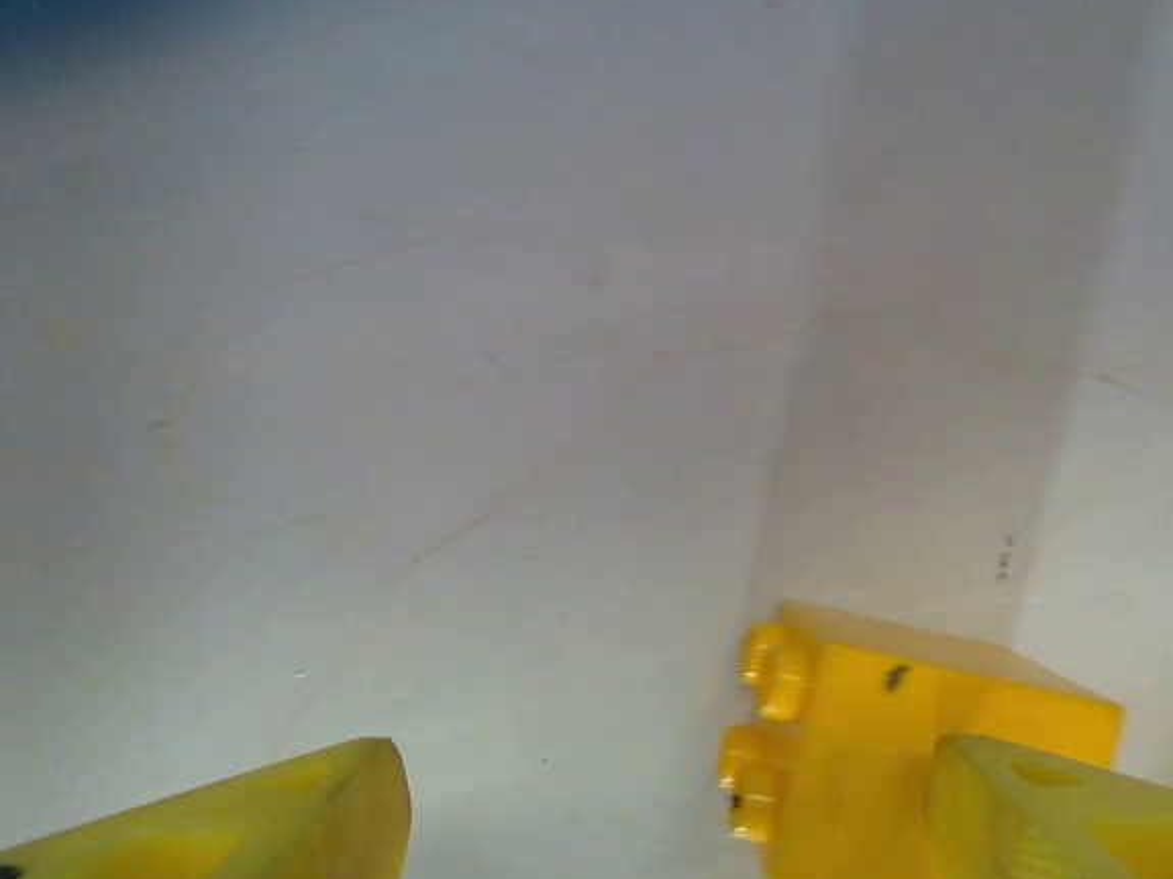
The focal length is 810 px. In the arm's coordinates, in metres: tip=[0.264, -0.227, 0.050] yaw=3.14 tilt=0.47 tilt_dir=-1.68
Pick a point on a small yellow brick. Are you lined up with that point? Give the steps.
Small yellow brick: at (898, 786)
Spot straight below the gripper: (655, 703)
Error right in the picture: about 0.030 m
Error up in the picture: about -0.004 m
Picture right, in the arm's axes = (cos(yaw), sin(yaw)) = (cos(3.14), sin(3.14)) = (-1.000, 0.002)
Picture up, in the arm's axes = (-sin(yaw), cos(yaw)) = (-0.002, -1.000)
Move = error right * picture right + error up * picture up = 0.030 * (-1.000, 0.002) + (-0.004) * (-0.002, -1.000) = (-0.030, 0.004) m
New position = tip + move = (0.264, -0.227) + (-0.030, 0.004) = (0.234, -0.223) m
Distance to move = sqrt((-0.030)^2 + 0.004^2) = 0.030 m
Lined up (within 0.02 m)? 0.030 >= 0.02, so no
